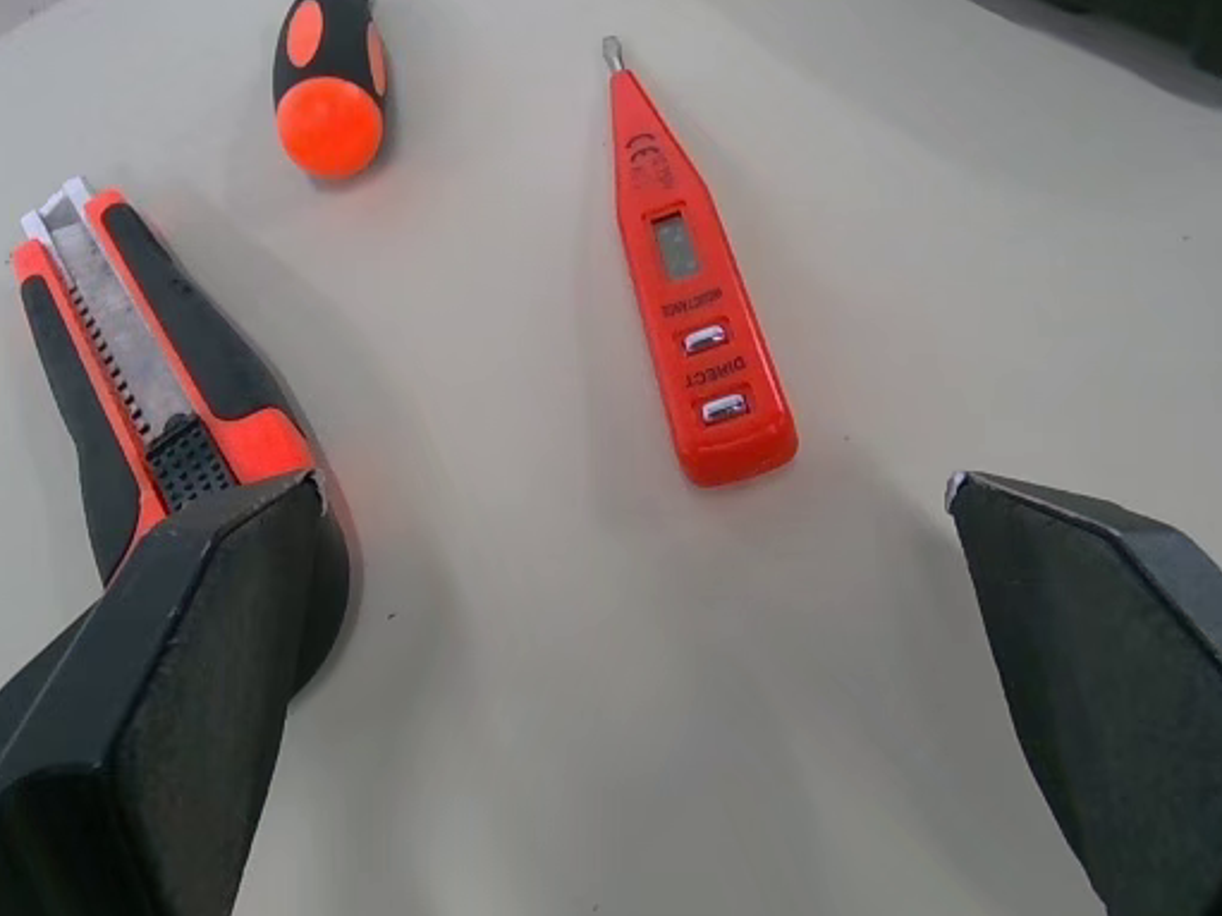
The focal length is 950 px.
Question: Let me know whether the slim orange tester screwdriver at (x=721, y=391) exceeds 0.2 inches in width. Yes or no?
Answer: Yes

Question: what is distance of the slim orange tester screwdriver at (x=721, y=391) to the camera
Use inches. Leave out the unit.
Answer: 5

